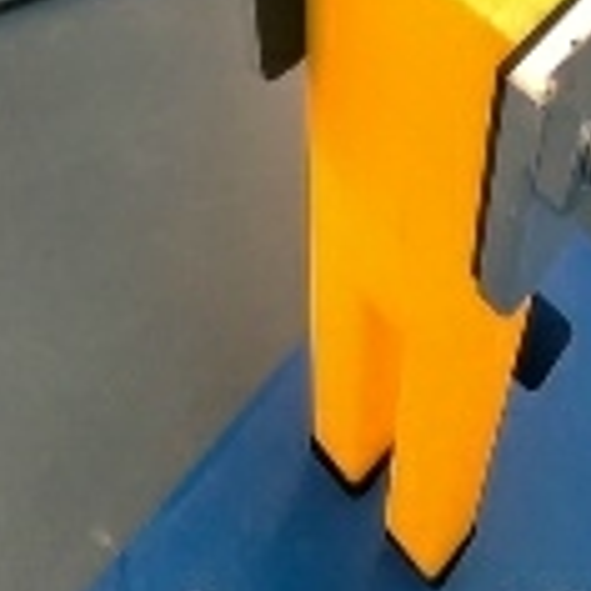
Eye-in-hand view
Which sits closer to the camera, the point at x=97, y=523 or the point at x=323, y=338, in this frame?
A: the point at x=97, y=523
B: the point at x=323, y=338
B
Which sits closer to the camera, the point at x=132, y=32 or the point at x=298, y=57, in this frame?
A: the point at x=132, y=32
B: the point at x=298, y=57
B
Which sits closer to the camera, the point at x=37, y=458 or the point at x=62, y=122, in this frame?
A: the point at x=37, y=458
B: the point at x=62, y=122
A
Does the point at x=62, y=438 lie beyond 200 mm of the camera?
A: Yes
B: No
A
